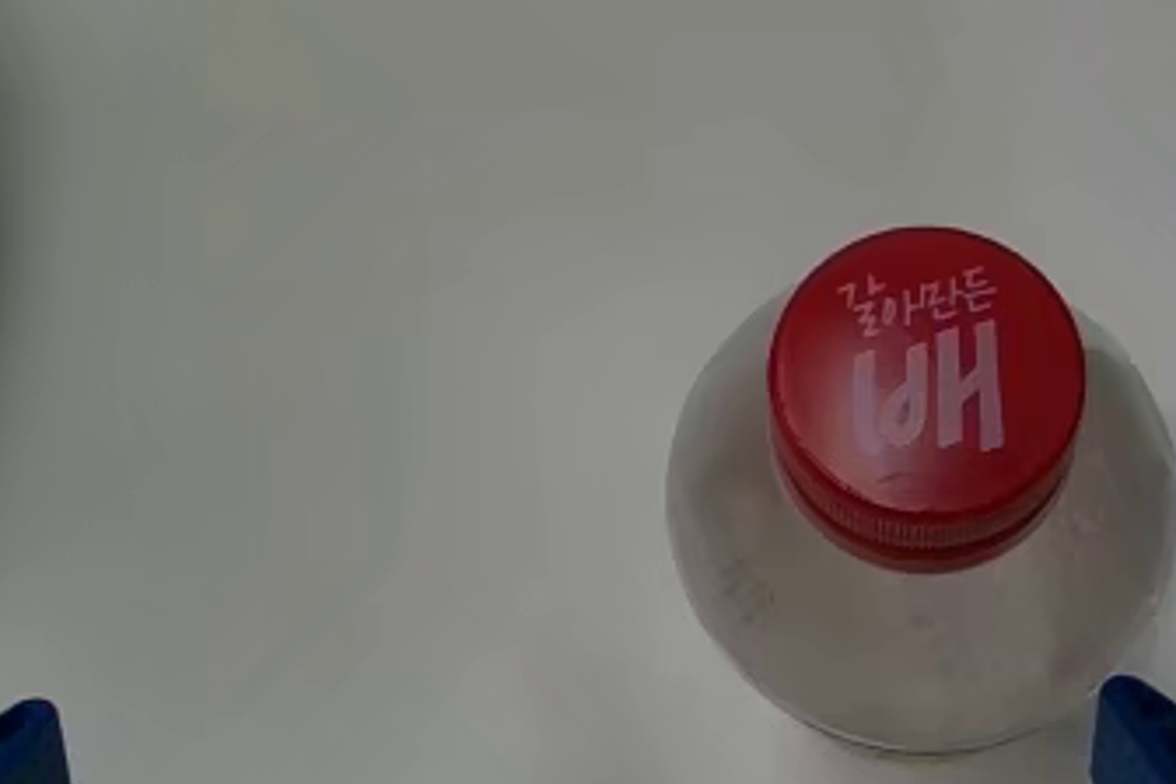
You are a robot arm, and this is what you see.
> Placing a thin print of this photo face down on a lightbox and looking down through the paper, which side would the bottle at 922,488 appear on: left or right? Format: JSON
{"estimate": "left"}
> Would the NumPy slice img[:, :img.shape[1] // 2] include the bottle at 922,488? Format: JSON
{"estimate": "no"}
